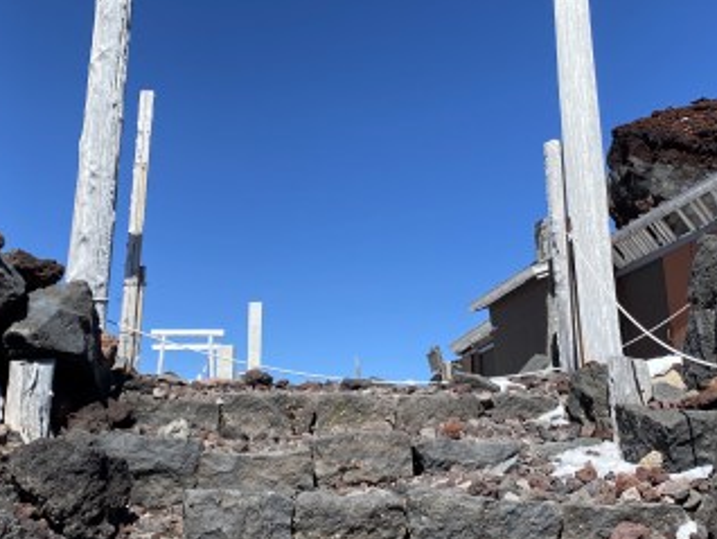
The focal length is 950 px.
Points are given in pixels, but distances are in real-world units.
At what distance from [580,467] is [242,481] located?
6.38 ft

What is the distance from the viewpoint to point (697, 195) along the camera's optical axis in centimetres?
963

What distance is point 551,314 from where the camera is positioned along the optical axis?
1065 cm

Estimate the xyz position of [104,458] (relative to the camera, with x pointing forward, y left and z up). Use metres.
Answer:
(5.32, 1.39, -1.02)

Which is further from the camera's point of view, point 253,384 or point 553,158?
point 553,158

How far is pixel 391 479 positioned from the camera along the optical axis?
5.75 m

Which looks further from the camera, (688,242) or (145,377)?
(688,242)

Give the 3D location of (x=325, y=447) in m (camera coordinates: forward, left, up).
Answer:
(5.76, 0.20, -1.02)

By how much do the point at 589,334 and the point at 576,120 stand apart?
1.80 m

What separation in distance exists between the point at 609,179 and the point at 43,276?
8.47m

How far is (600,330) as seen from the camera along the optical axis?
7.51m

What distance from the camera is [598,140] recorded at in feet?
26.2

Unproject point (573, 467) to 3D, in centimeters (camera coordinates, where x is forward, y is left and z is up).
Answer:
(582, -125, -114)

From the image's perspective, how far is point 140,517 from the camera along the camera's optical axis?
214 inches

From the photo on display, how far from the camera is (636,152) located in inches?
487

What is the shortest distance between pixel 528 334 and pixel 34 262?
993 cm

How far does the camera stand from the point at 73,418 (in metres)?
5.98

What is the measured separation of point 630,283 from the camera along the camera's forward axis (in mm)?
12222

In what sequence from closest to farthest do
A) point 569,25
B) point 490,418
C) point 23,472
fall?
point 23,472 < point 490,418 < point 569,25

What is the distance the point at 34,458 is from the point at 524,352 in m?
11.0

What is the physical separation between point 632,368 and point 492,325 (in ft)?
37.2

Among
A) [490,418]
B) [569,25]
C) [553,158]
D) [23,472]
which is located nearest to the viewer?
[23,472]
